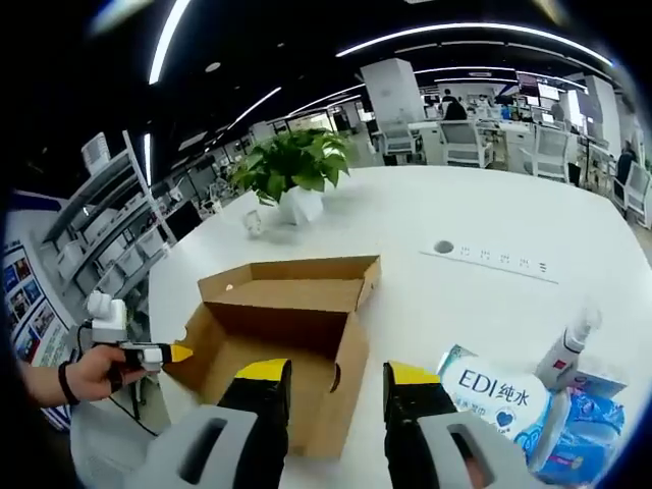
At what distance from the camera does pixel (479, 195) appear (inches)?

20.3 inches

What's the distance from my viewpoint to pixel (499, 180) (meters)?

0.557 meters

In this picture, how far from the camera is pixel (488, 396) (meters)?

0.123 meters

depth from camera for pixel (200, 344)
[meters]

0.310 meters

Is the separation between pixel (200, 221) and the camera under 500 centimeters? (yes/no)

yes

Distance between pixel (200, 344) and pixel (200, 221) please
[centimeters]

257.5 centimeters

